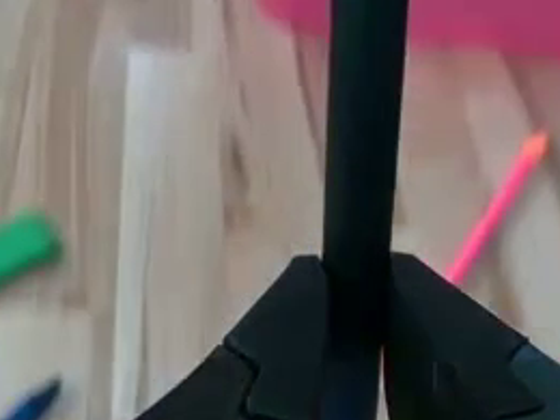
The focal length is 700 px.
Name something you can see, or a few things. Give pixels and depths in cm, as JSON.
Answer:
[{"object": "slim dark pen", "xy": [360, 100], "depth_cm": 9.1}]

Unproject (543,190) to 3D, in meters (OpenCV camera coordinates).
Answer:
(0.139, -0.010, 0.365)

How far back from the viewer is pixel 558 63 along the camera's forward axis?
1.404 feet

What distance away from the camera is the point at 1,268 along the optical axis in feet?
0.882

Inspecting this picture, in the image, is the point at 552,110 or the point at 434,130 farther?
the point at 552,110

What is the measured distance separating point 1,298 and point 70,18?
0.157 metres

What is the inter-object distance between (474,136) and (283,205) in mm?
123

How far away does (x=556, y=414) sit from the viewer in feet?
0.203

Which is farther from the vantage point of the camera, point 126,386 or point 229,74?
point 229,74

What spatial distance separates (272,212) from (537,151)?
15.5 centimetres

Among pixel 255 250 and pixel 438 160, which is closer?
pixel 255 250

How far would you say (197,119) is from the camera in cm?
33.7

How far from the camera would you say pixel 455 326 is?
3.17 inches

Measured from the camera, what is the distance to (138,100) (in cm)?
33.6

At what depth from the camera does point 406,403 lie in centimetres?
8.9

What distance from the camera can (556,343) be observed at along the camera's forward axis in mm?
315

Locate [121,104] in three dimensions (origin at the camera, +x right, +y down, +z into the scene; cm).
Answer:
(-7.5, -5.0, 33.1)

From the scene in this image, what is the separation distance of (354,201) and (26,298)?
0.207m
